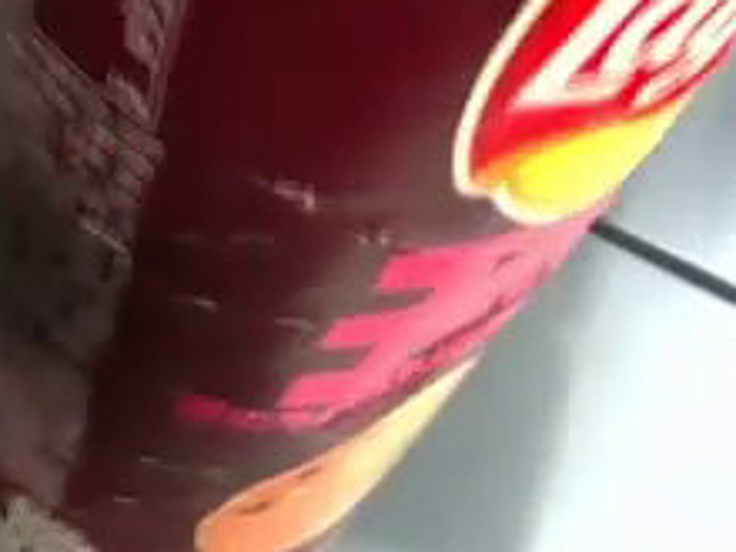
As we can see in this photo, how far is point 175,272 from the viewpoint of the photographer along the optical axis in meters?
0.088

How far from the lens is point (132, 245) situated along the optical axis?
87 mm

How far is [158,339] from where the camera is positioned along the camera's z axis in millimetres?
95

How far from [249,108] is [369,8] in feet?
0.040

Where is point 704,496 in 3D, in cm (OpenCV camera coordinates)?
(7.1, 4.7, 24.7)

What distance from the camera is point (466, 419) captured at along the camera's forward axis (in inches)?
9.35

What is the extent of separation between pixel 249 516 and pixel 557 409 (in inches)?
5.36

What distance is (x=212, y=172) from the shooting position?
0.078 m

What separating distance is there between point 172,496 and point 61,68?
0.053m

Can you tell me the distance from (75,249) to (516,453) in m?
0.161

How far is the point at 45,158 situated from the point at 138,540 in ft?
0.184

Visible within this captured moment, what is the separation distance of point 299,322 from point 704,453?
0.185 m

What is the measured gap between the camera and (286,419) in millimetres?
103

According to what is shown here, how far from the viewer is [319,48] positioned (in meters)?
0.068

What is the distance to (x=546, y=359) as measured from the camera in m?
0.254

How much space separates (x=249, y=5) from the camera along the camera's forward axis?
0.067 meters

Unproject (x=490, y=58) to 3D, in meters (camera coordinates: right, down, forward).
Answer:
(0.007, -0.014, 0.069)

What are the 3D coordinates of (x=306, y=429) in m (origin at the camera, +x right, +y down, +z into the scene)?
(-0.006, 0.015, 0.105)
